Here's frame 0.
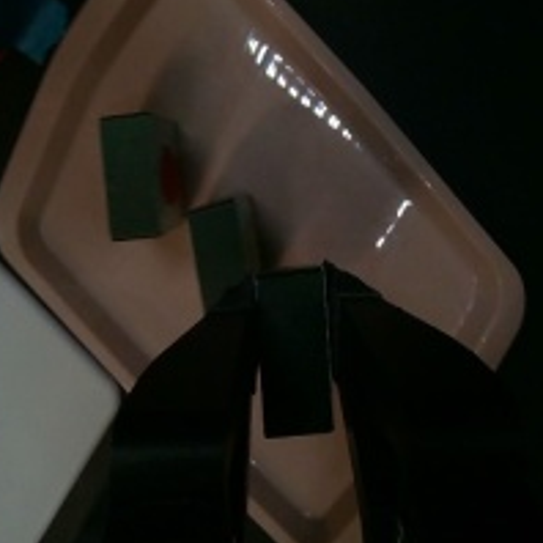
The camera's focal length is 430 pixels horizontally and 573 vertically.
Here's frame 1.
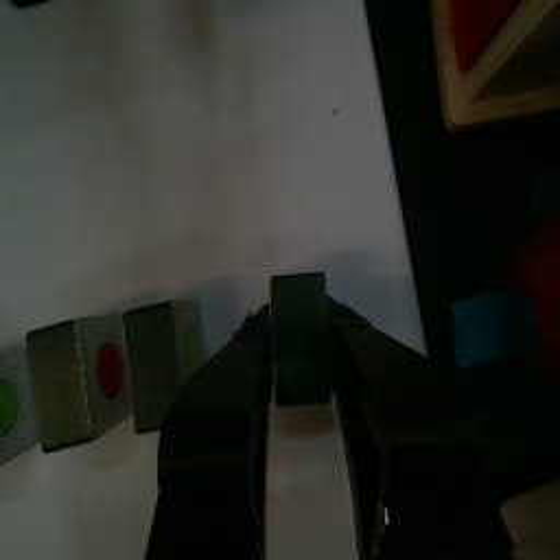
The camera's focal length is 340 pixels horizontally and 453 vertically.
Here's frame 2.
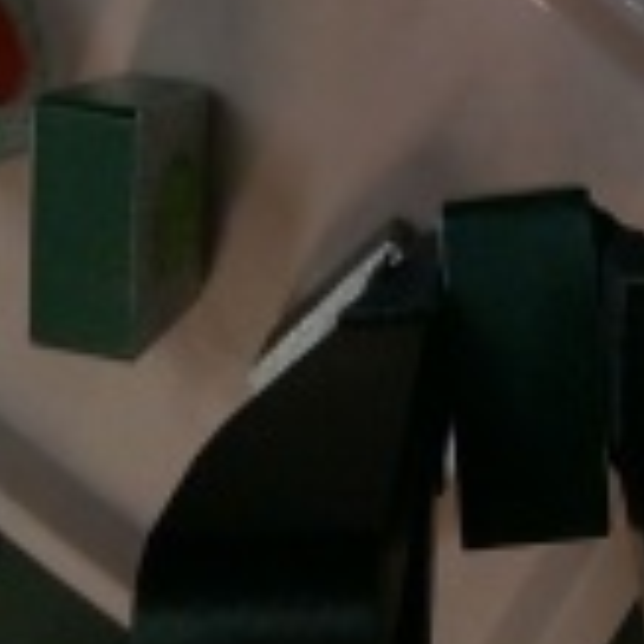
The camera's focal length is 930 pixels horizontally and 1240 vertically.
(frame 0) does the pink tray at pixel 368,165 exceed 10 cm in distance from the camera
yes

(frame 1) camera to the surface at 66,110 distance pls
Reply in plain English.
The surface at 66,110 has a depth from the camera of 18.1 cm.

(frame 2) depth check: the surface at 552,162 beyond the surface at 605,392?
yes

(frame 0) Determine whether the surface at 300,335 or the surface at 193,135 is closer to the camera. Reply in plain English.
Of the surface at 300,335 and the surface at 193,135, the camera is closer to the surface at 300,335.

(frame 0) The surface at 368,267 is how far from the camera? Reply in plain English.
The distance from the camera to the surface at 368,267 is 20.4 cm.

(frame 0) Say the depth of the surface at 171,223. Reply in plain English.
The camera sees the surface at 171,223 at a depth of 18.4 cm.

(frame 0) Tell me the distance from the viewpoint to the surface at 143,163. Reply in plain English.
By my estimate, the surface at 143,163 is 16.9 cm from the camera.

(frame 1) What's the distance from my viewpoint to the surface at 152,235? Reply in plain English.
From the lens, the surface at 152,235 is about 17.9 cm away.

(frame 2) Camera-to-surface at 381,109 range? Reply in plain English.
The camera is separated from the surface at 381,109 by 21.0 cm.

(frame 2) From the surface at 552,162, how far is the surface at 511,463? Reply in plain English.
Straight-line distance, the surface at 552,162 to the surface at 511,463: 10.3 cm.

